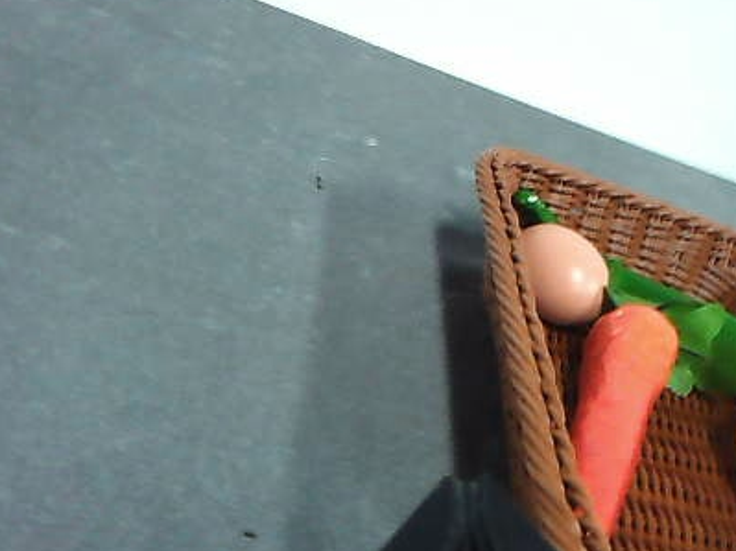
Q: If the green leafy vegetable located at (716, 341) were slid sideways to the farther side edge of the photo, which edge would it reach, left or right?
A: left
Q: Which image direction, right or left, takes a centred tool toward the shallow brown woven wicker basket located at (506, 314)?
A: right
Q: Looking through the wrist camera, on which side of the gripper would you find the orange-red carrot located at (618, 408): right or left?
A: right
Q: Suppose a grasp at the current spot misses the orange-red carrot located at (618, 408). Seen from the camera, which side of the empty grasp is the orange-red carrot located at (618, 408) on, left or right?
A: right
